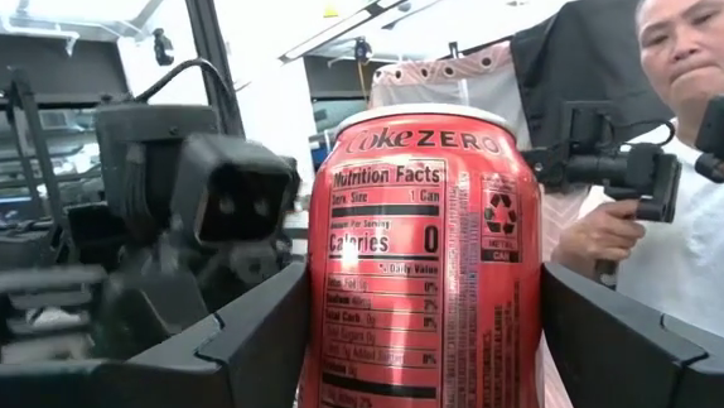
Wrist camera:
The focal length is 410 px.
range to the can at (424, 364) from gripper tips - 3 centimeters
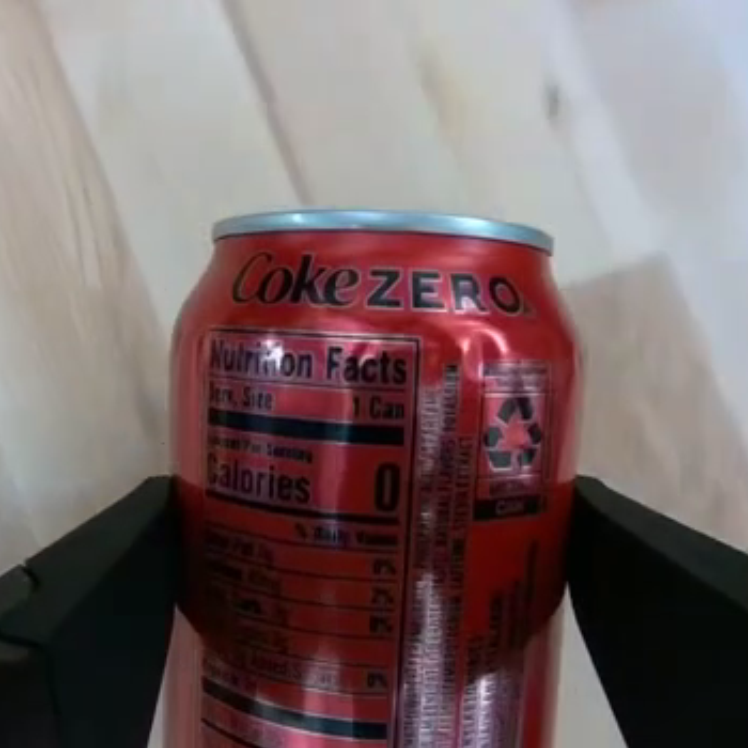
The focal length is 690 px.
range to the can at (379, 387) from gripper tips - 4 centimeters
